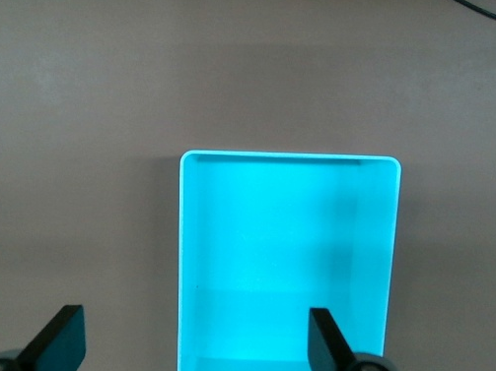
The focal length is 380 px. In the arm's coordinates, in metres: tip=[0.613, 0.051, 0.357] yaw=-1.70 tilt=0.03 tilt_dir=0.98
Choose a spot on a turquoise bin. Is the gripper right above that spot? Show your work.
Turquoise bin: at (287, 233)
Going straight down, the gripper lands at: (221, 193)
Gap right in the picture: about 0.091 m
Gap up in the picture: about -0.058 m
Picture right, in the arm's axes = (cos(yaw), sin(yaw)) = (cos(-1.70), sin(-1.70)) = (-0.129, -0.992)
Picture up, in the arm's axes = (-sin(yaw), cos(yaw)) = (0.992, -0.129)
Move = gap right * picture right + gap up * picture up = 0.091 * (-0.129, -0.992) + (-0.058) * (0.992, -0.129) = (-0.069, -0.083) m
New position = tip + move = (0.613, 0.051) + (-0.069, -0.083) = (0.544, -0.032) m
Length of the move = sqrt((-0.069)^2 + (-0.083)^2) = 0.108 m
Lined up (within 0.02 m)? 0.108 >= 0.02, so no
